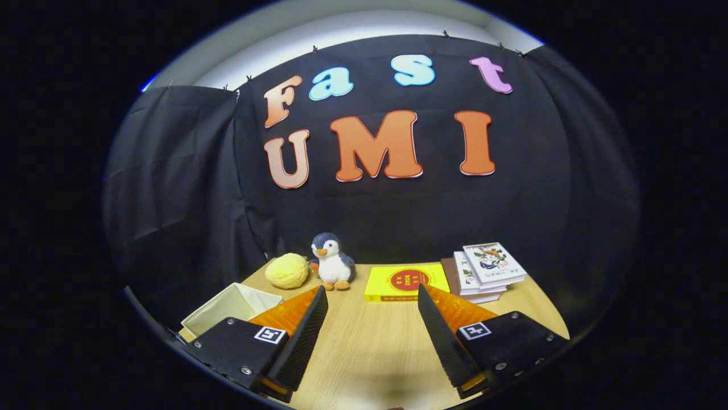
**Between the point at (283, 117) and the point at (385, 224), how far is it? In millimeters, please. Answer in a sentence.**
The 3D distance between the point at (385, 224) and the point at (283, 117) comes to 826 mm.

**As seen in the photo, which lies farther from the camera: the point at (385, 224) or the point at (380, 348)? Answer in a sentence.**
Of the point at (385, 224) and the point at (380, 348), the one with the larger depth is the point at (385, 224).

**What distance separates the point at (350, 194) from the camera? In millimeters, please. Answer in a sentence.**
The camera is separated from the point at (350, 194) by 795 mm.

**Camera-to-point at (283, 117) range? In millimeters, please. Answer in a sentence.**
The distance from the camera to the point at (283, 117) comes out to 796 mm.

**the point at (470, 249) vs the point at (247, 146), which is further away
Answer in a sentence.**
As for the point at (470, 249) and the point at (247, 146), the farther away is the point at (247, 146).

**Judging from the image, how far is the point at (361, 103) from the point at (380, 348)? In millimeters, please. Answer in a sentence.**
Going straight from the point at (361, 103) to the point at (380, 348) covers 949 mm.

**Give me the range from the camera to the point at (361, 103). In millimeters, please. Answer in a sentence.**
The estimated depth of the point at (361, 103) from the camera is 661 mm.

